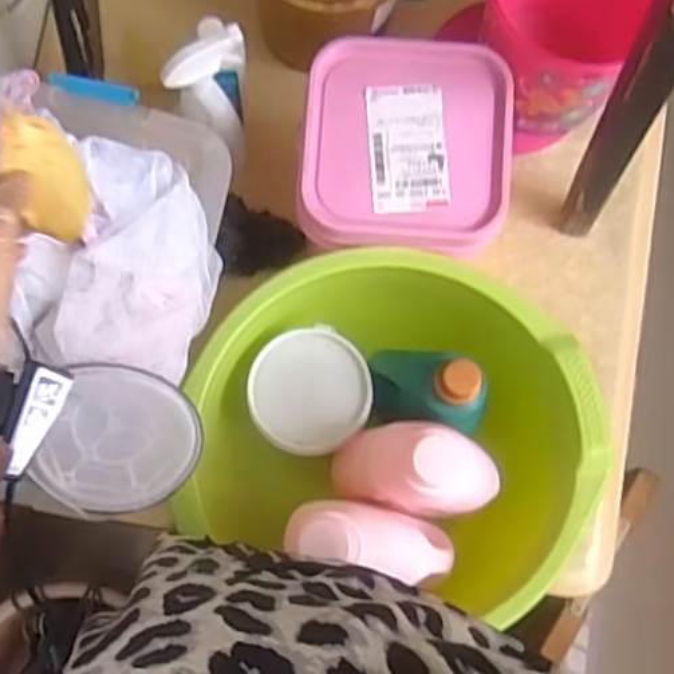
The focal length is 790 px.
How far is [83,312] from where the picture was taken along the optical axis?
0.636m

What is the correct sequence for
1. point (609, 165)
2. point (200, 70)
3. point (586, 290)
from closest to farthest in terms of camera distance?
point (200, 70), point (609, 165), point (586, 290)

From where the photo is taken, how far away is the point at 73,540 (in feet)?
3.642

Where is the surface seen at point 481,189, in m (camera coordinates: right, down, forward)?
(0.139, -0.142, 0.815)

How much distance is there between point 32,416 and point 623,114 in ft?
2.099

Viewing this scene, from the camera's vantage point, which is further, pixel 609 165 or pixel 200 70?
pixel 609 165

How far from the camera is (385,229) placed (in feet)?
2.658

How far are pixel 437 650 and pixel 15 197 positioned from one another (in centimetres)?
35.6

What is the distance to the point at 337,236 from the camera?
2.636ft

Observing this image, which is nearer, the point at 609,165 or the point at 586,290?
the point at 609,165

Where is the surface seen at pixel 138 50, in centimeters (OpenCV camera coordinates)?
(-26.7, -37.4, 105.9)

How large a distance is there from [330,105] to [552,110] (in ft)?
0.942

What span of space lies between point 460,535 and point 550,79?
51.5 centimetres

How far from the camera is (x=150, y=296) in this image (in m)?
0.654

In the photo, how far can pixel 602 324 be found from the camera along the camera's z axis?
99.4 centimetres

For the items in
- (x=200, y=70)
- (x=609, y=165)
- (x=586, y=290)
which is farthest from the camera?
(x=586, y=290)

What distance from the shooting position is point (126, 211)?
0.657 m

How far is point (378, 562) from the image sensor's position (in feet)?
2.214

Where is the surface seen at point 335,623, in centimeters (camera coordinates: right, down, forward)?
(-0.2, 12.6, 33.5)

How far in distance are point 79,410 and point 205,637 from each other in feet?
1.342

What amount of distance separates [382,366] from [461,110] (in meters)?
0.267

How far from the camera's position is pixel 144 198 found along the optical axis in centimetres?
66.8
